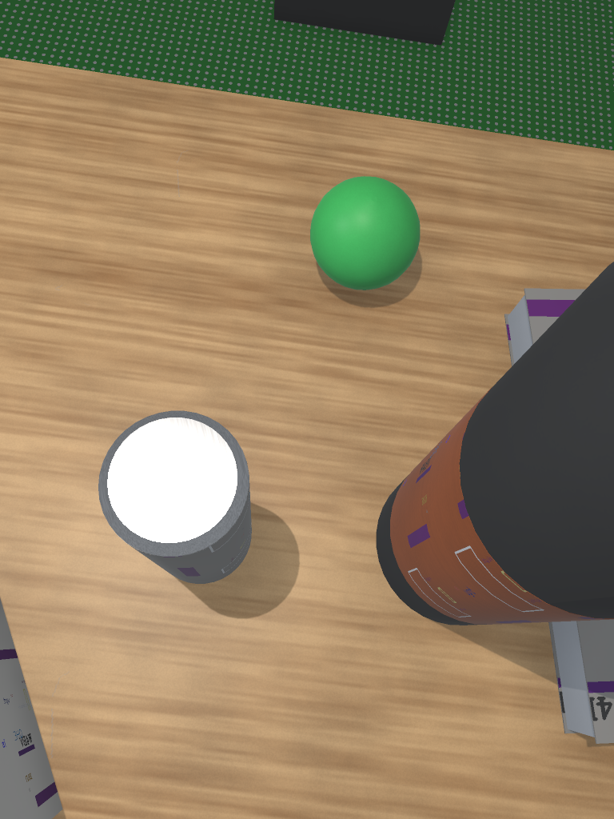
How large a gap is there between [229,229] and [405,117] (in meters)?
1.263

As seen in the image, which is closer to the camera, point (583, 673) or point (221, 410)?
point (583, 673)

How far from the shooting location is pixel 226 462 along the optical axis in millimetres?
225

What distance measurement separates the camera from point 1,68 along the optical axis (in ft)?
1.458

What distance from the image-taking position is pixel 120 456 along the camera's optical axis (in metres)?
0.223

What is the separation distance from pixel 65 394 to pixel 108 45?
1467mm

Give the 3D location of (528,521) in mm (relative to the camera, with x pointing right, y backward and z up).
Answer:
(58, -166, -29)

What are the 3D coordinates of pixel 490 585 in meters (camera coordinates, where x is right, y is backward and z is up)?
(0.063, -0.218, -0.061)

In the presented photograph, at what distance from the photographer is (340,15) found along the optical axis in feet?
5.056

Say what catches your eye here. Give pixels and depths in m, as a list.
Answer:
- can (180, 494): 0.220 m

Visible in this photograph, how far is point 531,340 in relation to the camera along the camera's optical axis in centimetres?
37.2

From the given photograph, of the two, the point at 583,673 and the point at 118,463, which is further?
the point at 583,673

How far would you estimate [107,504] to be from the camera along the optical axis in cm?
21.8

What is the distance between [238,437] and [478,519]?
0.641 ft

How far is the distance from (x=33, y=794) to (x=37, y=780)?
1.0 centimetres

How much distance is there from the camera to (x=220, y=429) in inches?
9.09

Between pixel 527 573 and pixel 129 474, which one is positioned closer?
pixel 527 573

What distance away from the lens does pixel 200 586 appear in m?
0.338
